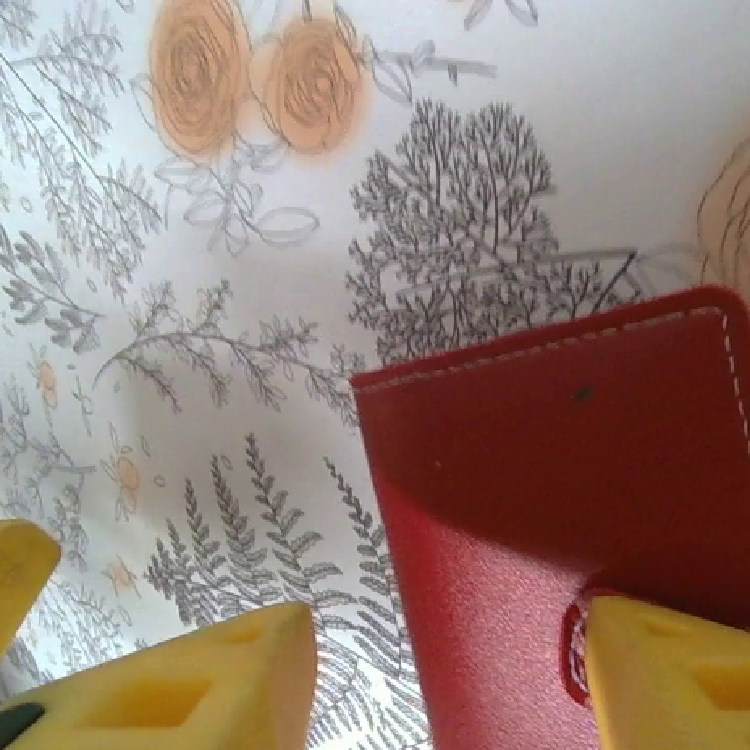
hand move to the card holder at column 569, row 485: Right 0.017 m / up 0.020 m / forward 0.007 m
